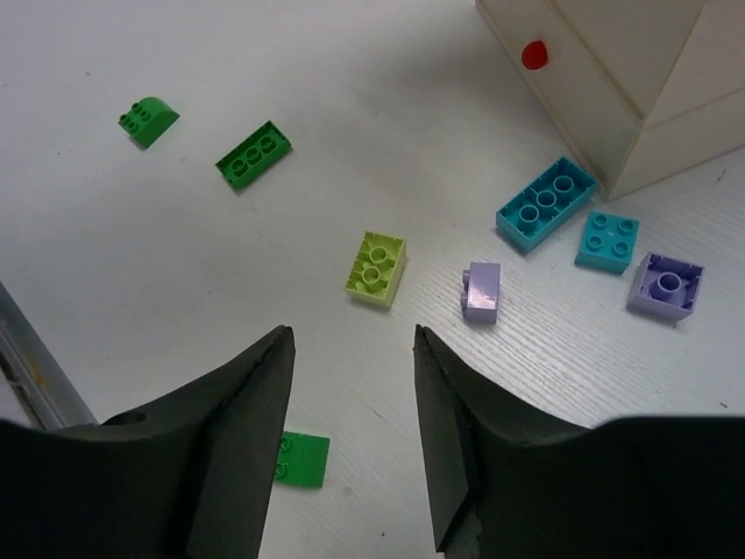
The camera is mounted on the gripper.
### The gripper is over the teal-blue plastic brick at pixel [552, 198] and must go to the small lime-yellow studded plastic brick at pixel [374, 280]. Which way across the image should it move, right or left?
left

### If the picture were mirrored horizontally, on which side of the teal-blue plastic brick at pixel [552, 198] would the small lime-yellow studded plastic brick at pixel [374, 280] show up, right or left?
right

